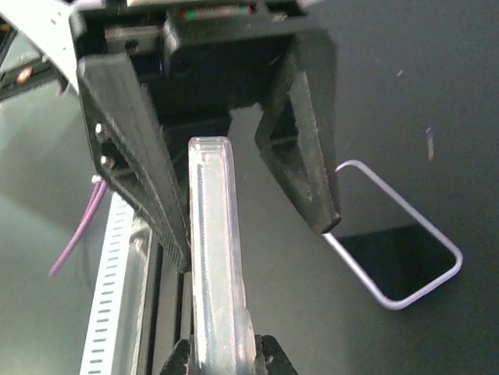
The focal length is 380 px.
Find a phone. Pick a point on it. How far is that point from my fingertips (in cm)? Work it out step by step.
Where the fingertips would meet: pixel (225, 358), depth ≈ 9.6 cm
Phone: pixel (395, 251), depth ≈ 34.5 cm
Ahead = object depth − fingertip depth = 34.5 − 9.6 = 24.9 cm
Right of the fingertips ≈ 16.1 cm
Down from the fingertips ≈ -1.0 cm
Straight-line distance = √(ahead² + right² + down²) = √(24.9² + 16.1² + (-1.0)²) = 29.7 cm
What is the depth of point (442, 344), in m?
0.298
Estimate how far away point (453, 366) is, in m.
0.288
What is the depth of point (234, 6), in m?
0.157
